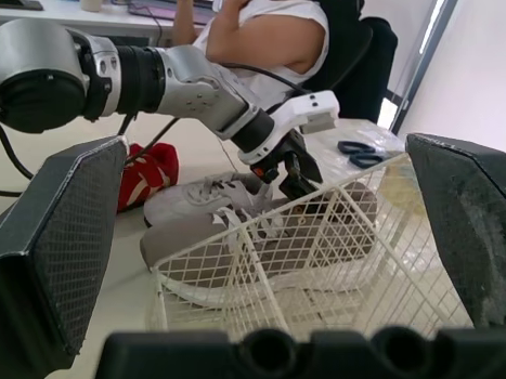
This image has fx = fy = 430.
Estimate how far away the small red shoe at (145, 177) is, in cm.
52.9
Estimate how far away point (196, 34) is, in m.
1.327
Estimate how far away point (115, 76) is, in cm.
33.7
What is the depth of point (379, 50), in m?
1.032
